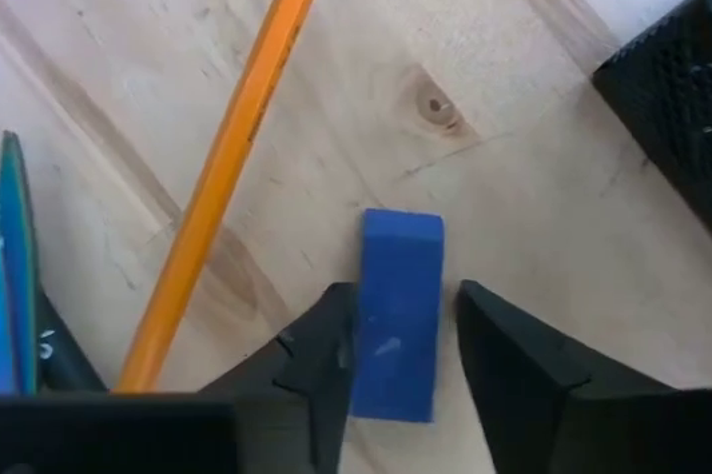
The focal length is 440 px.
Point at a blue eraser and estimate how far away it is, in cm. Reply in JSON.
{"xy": [397, 314], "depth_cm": 10.4}
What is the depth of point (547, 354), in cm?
6.8
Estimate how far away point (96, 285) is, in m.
0.11
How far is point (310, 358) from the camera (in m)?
0.07
